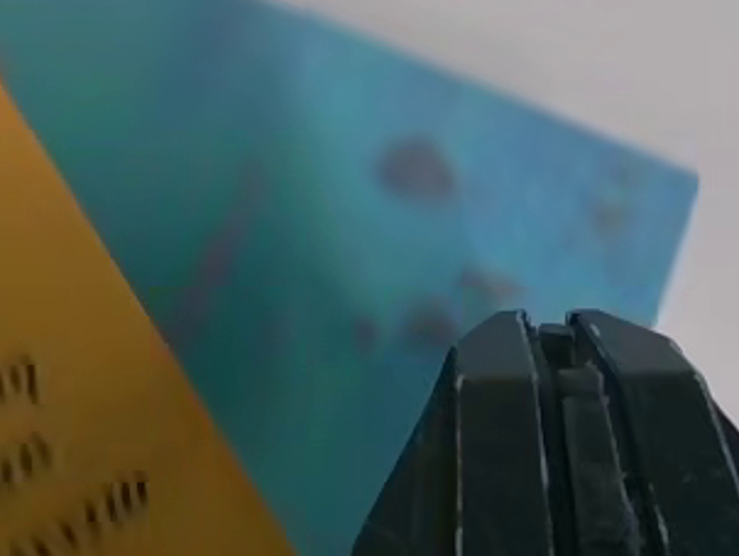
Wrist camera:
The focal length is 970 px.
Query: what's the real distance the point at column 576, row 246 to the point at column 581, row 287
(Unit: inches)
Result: 0.3 inches
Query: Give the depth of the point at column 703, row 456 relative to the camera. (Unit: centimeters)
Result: 6.7 centimeters
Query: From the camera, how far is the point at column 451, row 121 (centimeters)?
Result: 17.1 centimeters
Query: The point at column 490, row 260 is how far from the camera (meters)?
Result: 0.155 meters
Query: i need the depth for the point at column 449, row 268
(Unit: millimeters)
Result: 152 millimeters
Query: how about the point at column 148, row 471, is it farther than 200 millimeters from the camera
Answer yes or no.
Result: no
